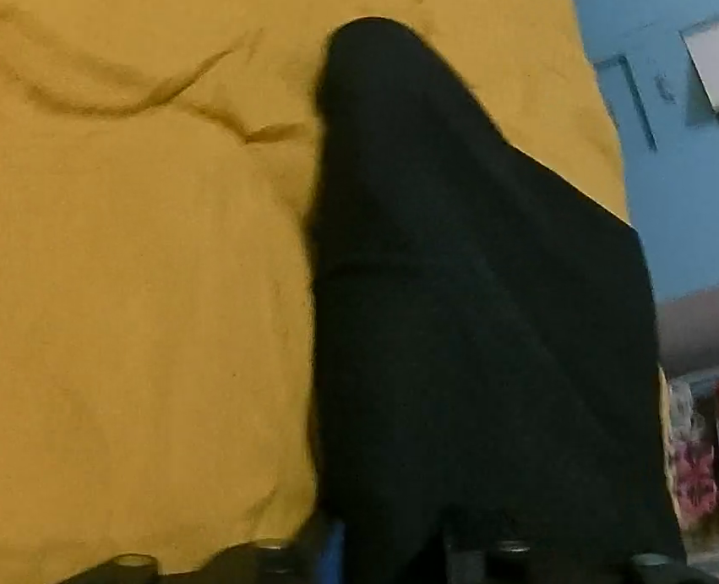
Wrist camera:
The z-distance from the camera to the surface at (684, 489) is 138.5 centimetres.
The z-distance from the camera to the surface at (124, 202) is 13.7 centimetres.
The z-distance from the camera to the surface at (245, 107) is 17.7 centimetres.
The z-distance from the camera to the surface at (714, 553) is 127.6 centimetres.
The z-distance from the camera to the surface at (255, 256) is 16.3 centimetres.
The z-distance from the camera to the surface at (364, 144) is 19.0 centimetres.
